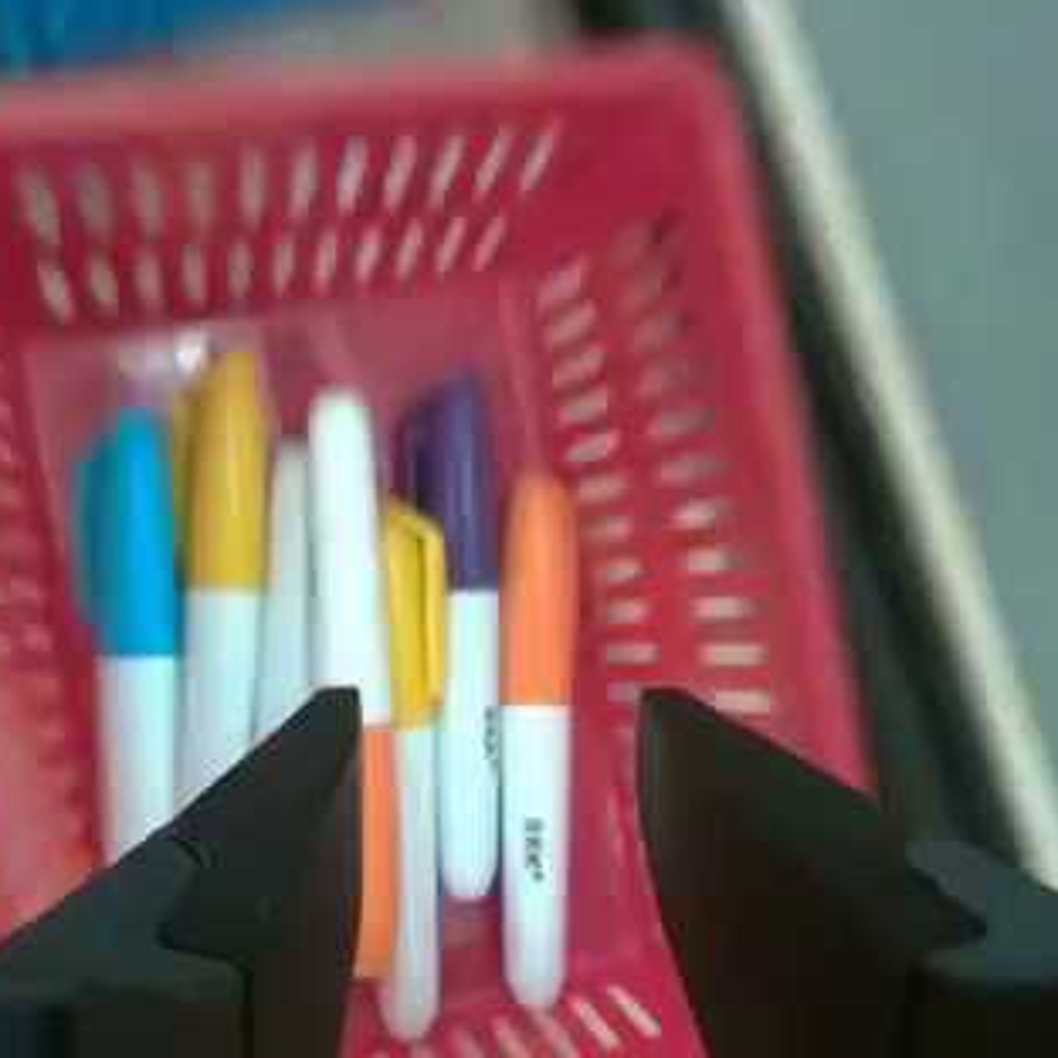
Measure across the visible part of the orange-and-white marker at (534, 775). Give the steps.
Physical span ≈ 8.7 cm
Edges: (529, 1005), (542, 476)
Span in pixels = √((542 - 529)² + (1005 - 476)²) = 529 px
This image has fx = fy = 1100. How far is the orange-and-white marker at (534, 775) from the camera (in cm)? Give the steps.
Distance = focal length × physical span / span in pixels = 1100 × 8.7 / 529 = 18.1 cm
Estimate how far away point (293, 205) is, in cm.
15.5
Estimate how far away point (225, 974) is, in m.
0.056
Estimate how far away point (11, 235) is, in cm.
14.6
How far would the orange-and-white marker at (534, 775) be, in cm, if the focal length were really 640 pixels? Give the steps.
Distance = focal length × physical span / span in pixels = 640 × 8.7 / 529 = 10.5 cm
